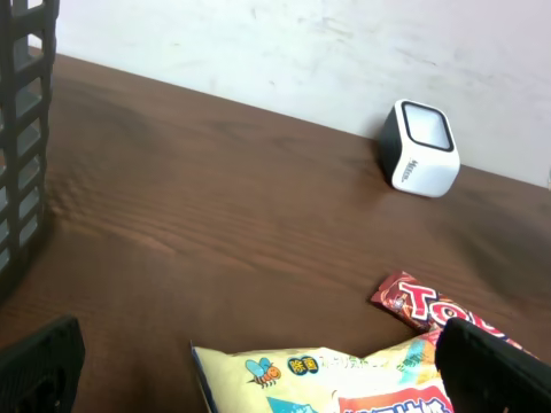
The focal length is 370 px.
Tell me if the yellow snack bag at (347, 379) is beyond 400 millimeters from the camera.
No.

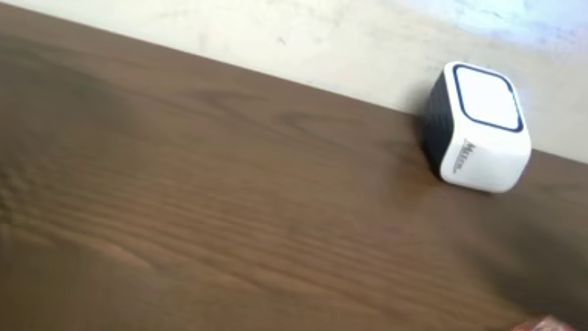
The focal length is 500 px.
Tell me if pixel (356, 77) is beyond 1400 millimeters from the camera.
No.

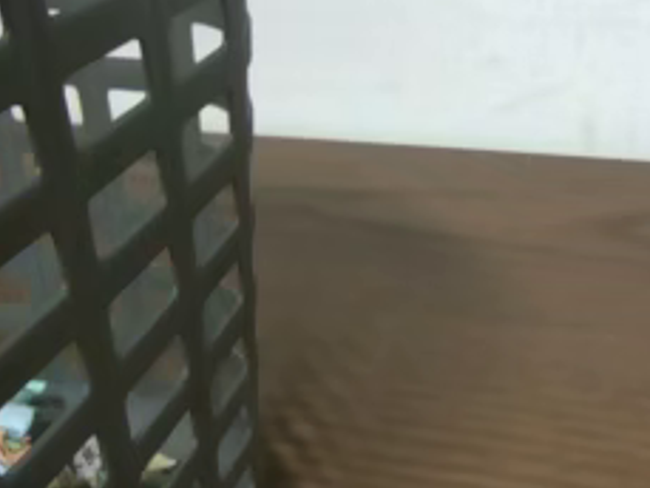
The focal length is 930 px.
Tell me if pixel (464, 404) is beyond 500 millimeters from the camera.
No.

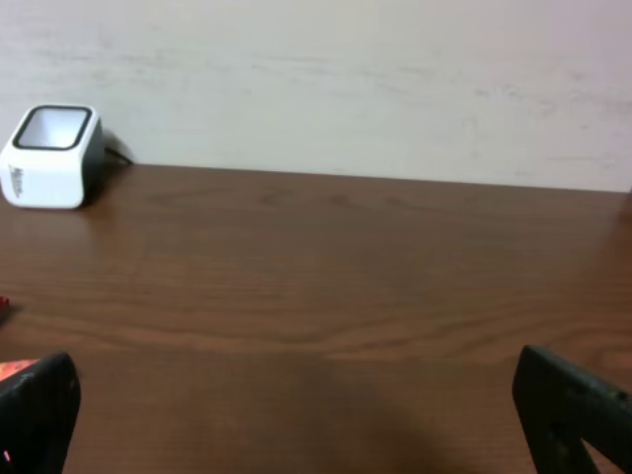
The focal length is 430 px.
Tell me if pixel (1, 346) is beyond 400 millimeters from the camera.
No.

